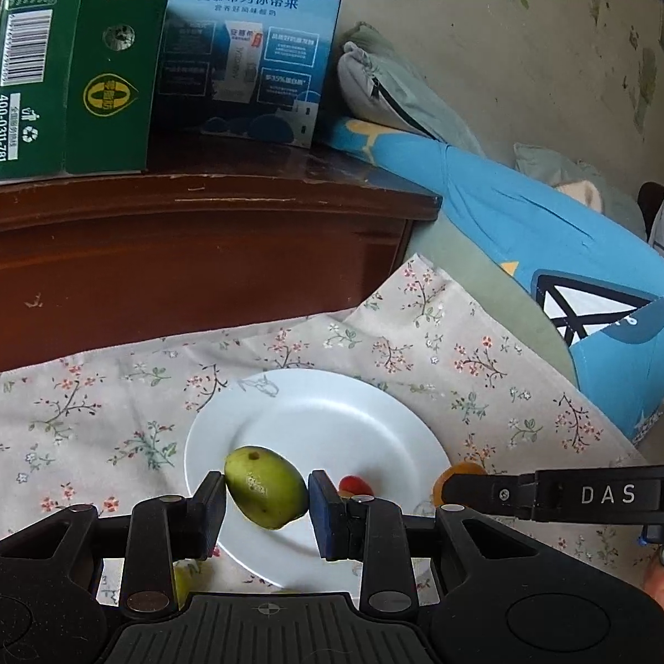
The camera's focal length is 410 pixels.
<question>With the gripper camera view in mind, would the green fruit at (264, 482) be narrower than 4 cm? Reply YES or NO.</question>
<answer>YES</answer>
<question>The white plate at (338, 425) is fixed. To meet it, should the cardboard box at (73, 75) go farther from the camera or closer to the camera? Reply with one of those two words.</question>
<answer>farther</answer>
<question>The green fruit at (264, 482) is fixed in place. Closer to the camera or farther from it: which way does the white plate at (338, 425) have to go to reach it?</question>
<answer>closer</answer>
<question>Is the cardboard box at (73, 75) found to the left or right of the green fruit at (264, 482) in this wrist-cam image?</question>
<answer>left</answer>
